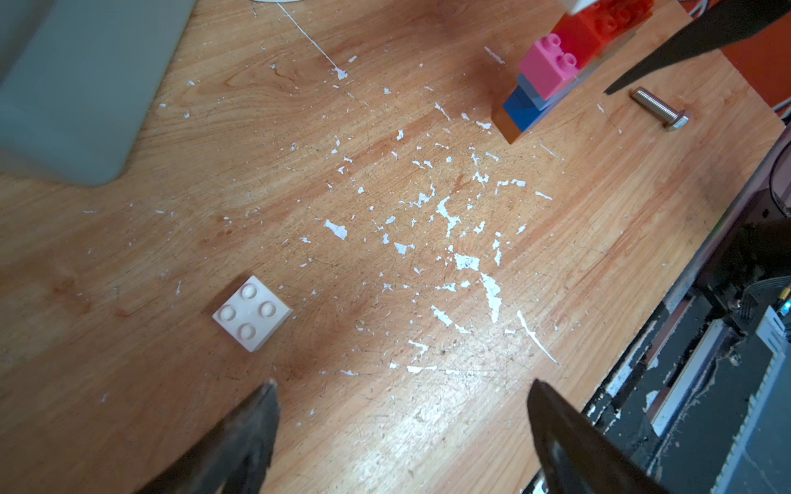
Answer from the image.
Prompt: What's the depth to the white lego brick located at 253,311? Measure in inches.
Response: Roughly 6.9 inches.

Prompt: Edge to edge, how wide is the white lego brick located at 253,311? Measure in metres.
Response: Roughly 0.034 metres.

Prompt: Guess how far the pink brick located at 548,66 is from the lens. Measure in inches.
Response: Roughly 7.3 inches.

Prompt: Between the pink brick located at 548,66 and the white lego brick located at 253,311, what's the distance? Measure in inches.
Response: Roughly 9.6 inches.

